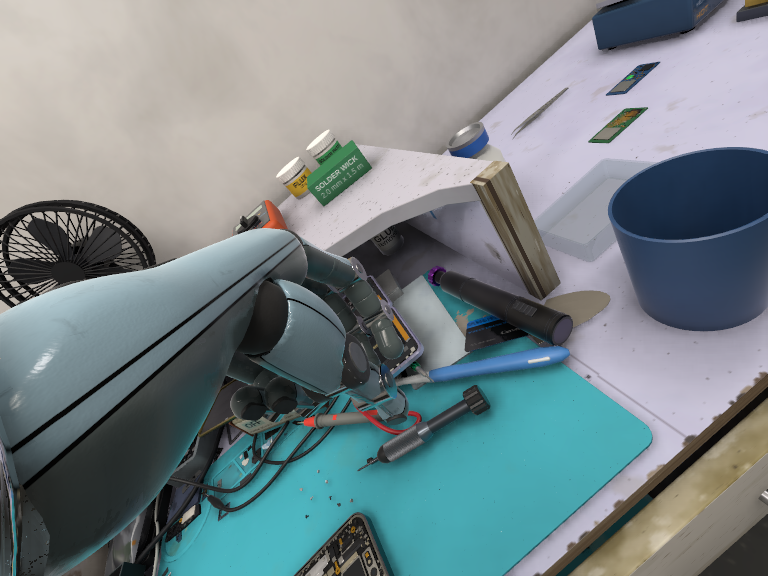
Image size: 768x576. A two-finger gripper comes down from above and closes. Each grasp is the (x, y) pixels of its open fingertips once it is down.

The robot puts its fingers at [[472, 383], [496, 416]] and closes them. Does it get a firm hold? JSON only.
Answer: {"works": false, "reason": "off_balance"}

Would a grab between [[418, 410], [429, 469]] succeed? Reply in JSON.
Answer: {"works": true}

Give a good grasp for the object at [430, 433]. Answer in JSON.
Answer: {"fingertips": [[417, 418], [430, 458]]}

